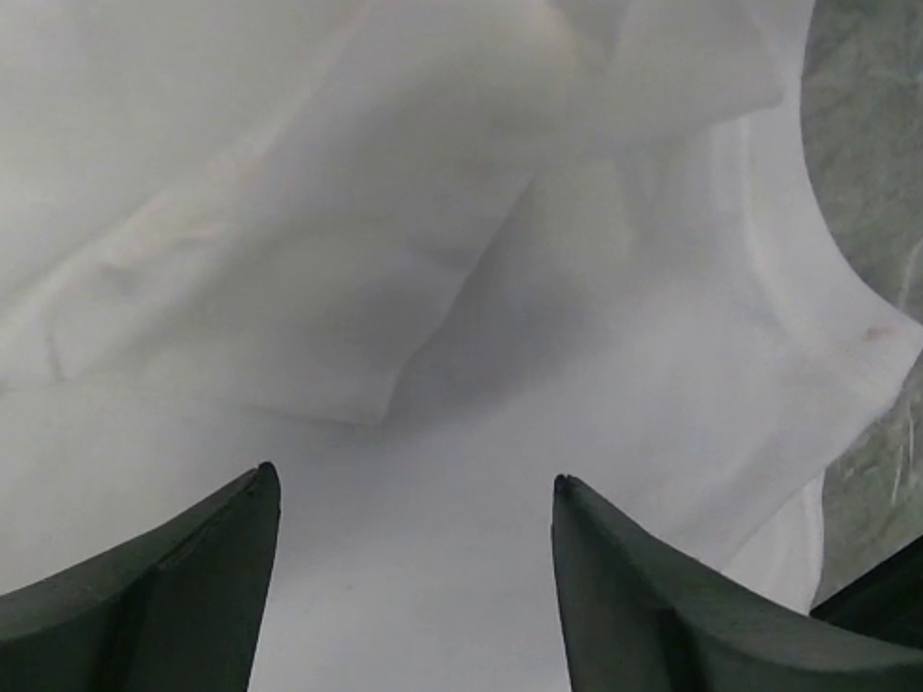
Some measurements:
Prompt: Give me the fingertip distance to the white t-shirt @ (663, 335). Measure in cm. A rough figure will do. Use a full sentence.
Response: The distance from the fingertips to the white t-shirt is 12cm.

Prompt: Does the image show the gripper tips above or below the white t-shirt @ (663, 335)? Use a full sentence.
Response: The gripper tips appear below the white t-shirt @ (663, 335) in the image.

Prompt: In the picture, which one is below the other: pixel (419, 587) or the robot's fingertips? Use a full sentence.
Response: In the picture, pixel (419, 587) is below the robot's fingertips.

